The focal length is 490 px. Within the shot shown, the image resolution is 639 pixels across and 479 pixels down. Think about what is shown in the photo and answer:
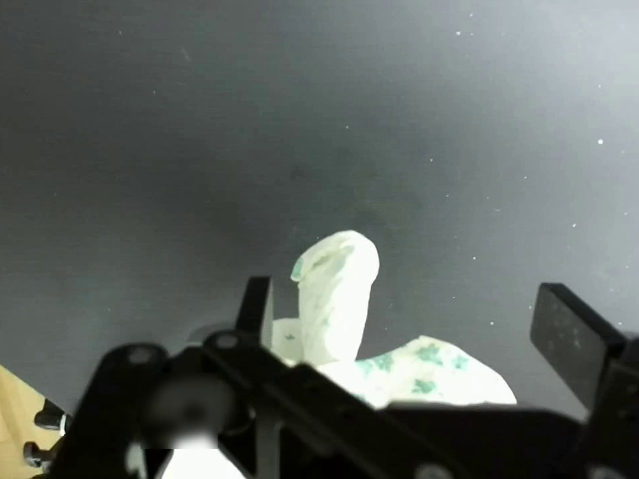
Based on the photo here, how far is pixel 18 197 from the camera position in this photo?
0.416 m

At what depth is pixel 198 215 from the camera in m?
0.397

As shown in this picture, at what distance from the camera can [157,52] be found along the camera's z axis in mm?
363

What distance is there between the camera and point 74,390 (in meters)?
0.473

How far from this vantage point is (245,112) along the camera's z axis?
14.41 inches

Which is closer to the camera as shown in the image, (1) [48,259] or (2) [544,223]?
(2) [544,223]

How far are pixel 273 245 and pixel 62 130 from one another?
0.193m

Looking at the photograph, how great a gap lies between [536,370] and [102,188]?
0.383m

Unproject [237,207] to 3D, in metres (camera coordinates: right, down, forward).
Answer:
(-0.065, -0.025, 0.390)

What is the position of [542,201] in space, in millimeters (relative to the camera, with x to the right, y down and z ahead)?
(159, -27, 351)

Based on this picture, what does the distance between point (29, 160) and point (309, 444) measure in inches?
16.25

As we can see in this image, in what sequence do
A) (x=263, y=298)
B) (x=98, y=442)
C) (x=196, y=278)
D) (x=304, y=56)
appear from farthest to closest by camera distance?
(x=196, y=278) → (x=304, y=56) → (x=263, y=298) → (x=98, y=442)

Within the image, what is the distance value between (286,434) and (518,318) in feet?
1.076

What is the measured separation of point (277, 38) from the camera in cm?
34.7

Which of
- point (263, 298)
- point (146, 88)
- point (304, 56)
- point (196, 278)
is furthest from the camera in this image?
point (196, 278)

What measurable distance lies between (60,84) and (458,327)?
1.210ft

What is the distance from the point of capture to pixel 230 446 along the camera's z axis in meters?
0.111

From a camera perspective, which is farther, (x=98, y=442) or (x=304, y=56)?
(x=304, y=56)

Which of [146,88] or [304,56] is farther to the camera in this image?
[146,88]

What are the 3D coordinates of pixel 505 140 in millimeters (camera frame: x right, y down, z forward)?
(130, -69, 343)

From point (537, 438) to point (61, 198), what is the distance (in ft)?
1.372

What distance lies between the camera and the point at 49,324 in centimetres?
45.3

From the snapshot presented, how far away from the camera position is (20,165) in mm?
407
